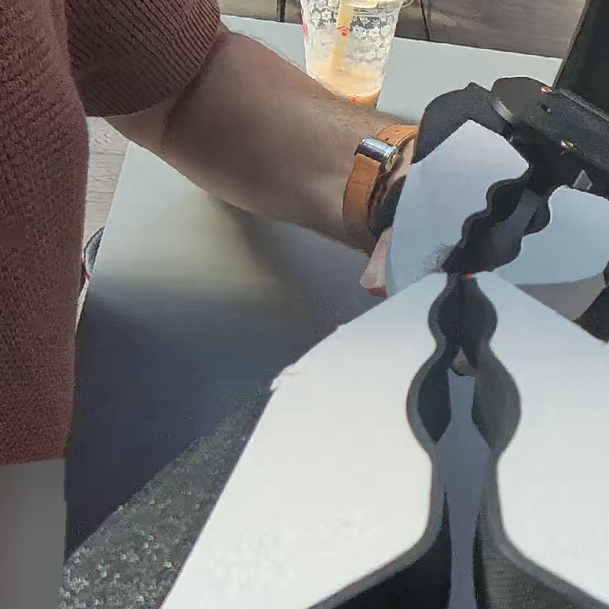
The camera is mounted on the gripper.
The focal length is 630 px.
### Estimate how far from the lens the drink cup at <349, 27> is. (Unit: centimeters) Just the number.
51.7

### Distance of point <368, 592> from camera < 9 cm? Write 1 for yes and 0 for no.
1

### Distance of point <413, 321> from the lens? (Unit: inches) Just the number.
4.2

